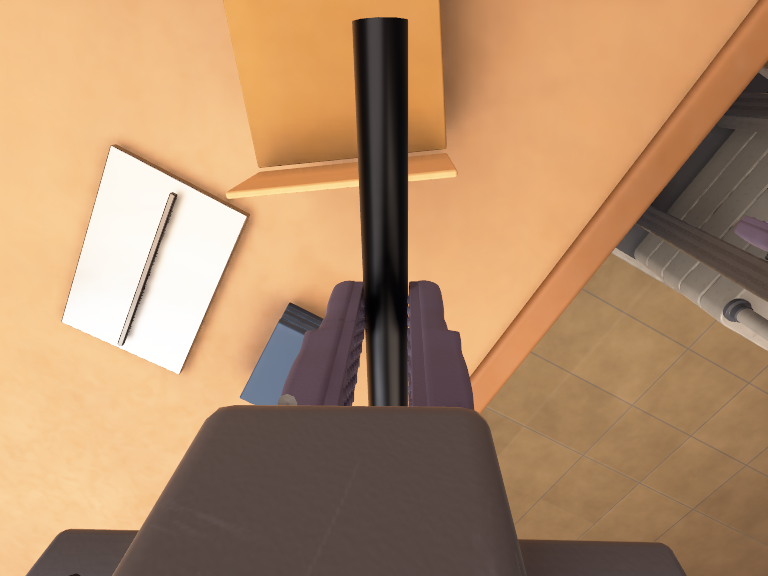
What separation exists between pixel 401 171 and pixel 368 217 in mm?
17

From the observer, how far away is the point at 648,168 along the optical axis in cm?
53.3

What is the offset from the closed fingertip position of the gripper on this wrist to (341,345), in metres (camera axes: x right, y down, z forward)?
(-0.013, 0.011, -0.045)

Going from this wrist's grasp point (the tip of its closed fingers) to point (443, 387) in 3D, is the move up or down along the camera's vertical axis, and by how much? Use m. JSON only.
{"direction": "down", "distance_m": 0.018}

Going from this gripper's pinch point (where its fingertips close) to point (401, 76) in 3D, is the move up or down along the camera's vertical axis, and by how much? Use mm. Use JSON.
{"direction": "up", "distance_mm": 64}

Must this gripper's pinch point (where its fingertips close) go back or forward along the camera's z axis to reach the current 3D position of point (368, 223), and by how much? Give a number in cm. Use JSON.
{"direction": "back", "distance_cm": 2.6}

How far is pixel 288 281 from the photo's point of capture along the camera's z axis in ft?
2.042

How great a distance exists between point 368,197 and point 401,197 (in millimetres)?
10

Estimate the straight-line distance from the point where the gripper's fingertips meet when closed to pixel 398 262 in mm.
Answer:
25

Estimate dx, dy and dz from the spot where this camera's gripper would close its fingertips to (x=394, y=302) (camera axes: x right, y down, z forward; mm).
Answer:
(2, 0, -16)

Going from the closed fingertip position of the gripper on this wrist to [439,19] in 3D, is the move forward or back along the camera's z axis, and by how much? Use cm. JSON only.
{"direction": "forward", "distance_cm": 20.8}

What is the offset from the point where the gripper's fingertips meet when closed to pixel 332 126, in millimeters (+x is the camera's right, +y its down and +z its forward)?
(-48, -153, 246)

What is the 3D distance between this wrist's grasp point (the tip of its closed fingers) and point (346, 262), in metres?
0.444

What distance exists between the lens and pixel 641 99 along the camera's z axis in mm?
512

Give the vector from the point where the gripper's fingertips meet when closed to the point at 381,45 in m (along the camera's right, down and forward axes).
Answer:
(-0.002, -0.070, -0.047)

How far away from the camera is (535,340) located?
2.075ft

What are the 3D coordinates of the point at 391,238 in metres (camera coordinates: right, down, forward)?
(0.002, -0.016, 0.144)

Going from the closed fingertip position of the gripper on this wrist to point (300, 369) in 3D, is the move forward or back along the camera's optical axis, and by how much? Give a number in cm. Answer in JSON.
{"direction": "back", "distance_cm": 5.6}

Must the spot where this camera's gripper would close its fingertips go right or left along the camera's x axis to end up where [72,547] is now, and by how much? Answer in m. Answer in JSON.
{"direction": "left", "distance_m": 0.042}

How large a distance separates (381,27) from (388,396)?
11.9 centimetres
